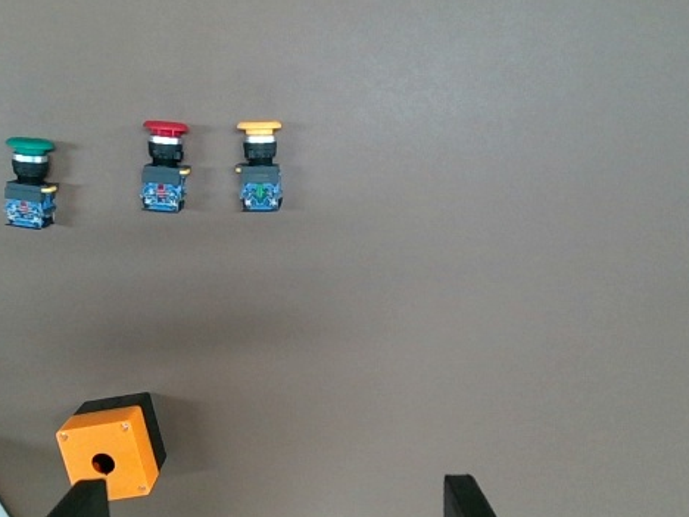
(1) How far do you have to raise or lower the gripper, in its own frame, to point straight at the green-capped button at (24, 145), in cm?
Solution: up by 13.7 centimetres
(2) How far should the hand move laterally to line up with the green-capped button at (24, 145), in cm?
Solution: left by 23.8 centimetres
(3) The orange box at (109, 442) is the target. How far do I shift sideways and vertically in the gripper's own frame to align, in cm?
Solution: left by 17.4 centimetres; down by 13.2 centimetres
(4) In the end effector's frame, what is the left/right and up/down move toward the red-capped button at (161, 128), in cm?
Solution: left by 11.6 centimetres; up by 15.0 centimetres
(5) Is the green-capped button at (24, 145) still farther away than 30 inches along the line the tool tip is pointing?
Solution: nope
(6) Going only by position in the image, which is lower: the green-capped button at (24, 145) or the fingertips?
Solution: the fingertips
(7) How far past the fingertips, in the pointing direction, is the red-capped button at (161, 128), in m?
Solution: about 0.343 metres
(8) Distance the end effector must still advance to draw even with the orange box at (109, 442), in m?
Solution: about 0.348 metres
